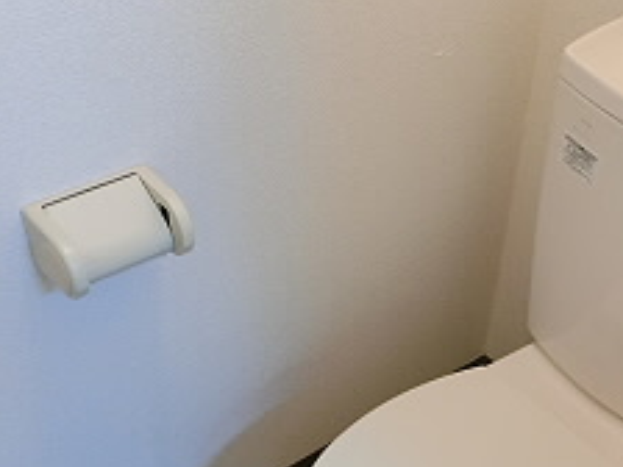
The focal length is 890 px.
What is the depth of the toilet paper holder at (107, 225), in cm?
107.0
